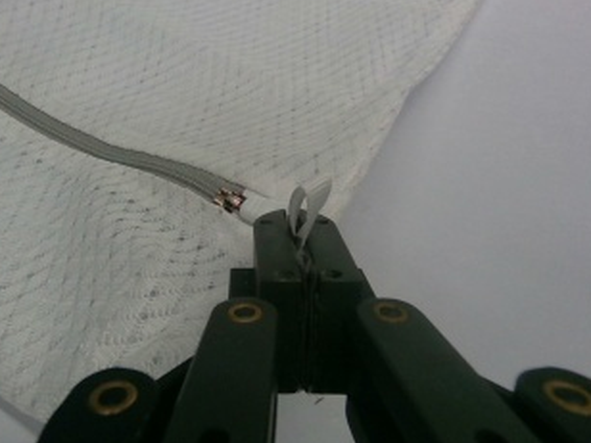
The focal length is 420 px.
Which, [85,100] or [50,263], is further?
[85,100]

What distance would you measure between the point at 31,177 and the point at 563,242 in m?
0.210

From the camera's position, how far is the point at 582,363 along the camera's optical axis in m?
0.154

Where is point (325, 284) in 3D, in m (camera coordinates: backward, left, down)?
(-0.077, -0.005, 0.012)

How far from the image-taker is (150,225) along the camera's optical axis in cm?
13.9

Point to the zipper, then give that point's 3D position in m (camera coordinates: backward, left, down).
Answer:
[41,121], at (-0.160, 0.103, -0.041)

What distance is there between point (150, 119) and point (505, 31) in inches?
7.66

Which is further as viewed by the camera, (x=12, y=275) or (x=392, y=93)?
(x=392, y=93)

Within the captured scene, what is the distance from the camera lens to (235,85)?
7.18 inches

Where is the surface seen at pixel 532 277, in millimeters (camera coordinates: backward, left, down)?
(-167, -89, 21)

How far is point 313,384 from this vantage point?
78mm

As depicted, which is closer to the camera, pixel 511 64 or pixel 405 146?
pixel 405 146

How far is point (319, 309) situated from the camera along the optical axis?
0.078 metres

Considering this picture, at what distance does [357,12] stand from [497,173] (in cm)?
10.9

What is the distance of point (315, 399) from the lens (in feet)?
0.442

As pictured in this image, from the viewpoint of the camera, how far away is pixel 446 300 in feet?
0.515

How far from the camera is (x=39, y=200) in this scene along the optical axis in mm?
143

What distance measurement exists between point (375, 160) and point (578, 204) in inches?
3.45
